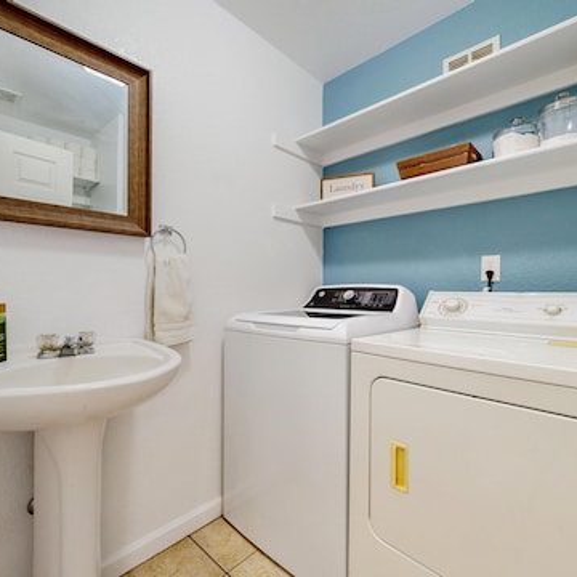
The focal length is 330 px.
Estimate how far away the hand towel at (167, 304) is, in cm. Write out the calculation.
Edge pixels: (170, 250), (170, 346)
True size ≈ 39.2 cm
Size in pixels = 346 - 250 = 96 px
Distance = focal length · true size / size in pixels = 330 · 39.2 / 96 = 134.8 cm
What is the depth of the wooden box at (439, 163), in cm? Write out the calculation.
Edge pixels: (397, 171), (477, 150)
True size ≈ 35.8 cm
Size in pixels = √((477 - 397)² + (171 - 150)²) = 83 px
Distance = focal length · true size / size in pixels = 330 · 35.8 / 83 = 142.3 cm
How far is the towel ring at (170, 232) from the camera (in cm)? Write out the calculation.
Edge pixels: (154, 231), (187, 249)
True size ≈ 16.2 cm
Size in pixels = √((187 - 154)² + (249 - 231)²) = 38 px
Distance = focal length · true size / size in pixels = 330 · 16.2 / 38 = 140.7 cm
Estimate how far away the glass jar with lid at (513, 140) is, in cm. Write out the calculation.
Edge pixels: (493, 138), (539, 138)
True size ≈ 18.0 cm
Size in pixels = 539 - 493 = 46 px
Distance = focal length · true size / size in pixels = 330 · 18.0 / 46 = 129.1 cm
